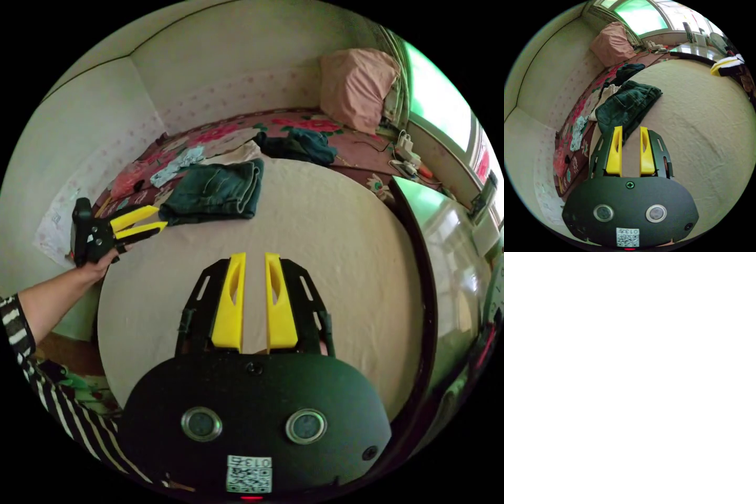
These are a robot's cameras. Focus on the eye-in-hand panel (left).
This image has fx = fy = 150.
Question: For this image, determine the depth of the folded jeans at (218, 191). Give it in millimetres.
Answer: 393 millimetres.

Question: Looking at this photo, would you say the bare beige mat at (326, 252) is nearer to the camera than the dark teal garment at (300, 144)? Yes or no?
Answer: Yes.

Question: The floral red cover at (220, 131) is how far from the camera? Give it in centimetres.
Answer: 114.7 centimetres.

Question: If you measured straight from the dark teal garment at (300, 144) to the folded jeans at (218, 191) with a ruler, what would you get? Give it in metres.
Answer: 0.419 metres.

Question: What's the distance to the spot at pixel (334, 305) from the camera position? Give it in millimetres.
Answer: 244 millimetres.

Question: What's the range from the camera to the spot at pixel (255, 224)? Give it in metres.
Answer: 0.375 metres.

